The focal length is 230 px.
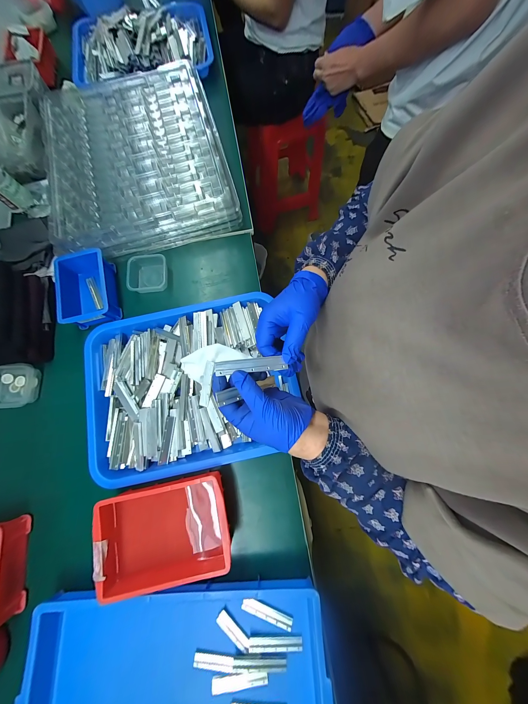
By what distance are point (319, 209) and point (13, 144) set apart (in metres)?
1.314

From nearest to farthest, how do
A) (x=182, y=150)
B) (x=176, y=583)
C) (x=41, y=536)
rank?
1. (x=176, y=583)
2. (x=41, y=536)
3. (x=182, y=150)

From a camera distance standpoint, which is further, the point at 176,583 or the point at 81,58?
the point at 81,58

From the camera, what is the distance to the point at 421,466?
0.632 feet

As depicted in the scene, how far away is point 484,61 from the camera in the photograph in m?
0.405

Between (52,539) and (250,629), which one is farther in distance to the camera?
(52,539)

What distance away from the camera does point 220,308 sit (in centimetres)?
45.6

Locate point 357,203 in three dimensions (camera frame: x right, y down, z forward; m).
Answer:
(0.134, -0.212, 0.324)

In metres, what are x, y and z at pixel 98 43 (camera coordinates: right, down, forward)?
(-0.440, -0.820, 0.602)

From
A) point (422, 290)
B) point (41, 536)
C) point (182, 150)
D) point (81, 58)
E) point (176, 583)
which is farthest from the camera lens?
point (81, 58)

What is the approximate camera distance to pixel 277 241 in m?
1.384

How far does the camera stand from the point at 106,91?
0.555 meters

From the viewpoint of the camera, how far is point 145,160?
1.663 feet

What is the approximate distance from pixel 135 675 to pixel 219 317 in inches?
26.92

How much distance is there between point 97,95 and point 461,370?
92.8cm

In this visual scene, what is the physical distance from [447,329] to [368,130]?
2.188 m

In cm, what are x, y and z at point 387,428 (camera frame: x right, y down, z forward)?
(11.1, 6.8, 20.3)

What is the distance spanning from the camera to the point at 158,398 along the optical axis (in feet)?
1.346

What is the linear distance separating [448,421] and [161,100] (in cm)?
82.3

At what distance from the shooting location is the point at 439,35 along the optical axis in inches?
15.93

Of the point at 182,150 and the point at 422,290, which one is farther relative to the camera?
the point at 182,150

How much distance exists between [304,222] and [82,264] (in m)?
1.293

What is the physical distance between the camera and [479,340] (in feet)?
0.516
